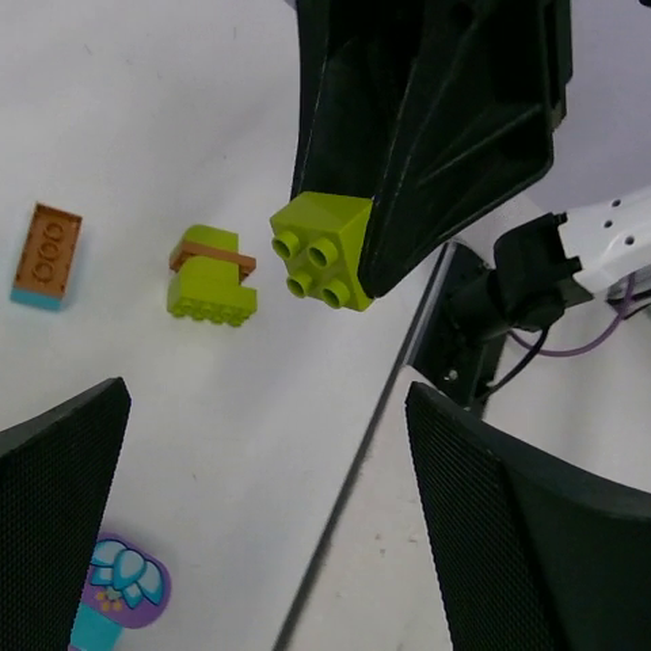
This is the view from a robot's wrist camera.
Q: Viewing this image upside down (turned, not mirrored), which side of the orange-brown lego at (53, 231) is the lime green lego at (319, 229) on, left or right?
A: left
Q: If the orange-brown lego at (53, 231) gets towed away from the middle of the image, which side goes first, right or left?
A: left
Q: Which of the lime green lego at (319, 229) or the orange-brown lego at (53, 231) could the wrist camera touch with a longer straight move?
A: the orange-brown lego
